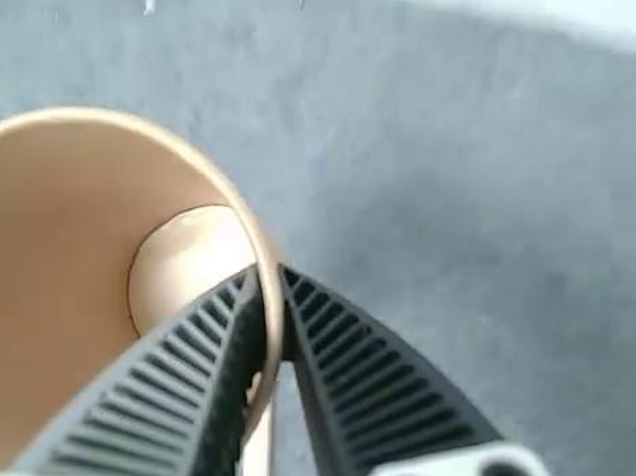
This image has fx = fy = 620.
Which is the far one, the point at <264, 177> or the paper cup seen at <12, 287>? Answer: The point at <264, 177>.
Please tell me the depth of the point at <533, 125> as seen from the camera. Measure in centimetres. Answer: 34.6 cm.
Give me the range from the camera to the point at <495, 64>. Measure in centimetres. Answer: 36.3 cm.
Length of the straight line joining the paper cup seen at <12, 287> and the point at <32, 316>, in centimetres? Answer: 1.0 cm.
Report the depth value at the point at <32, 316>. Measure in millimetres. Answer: 170 mm.
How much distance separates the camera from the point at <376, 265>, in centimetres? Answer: 32.7 cm.
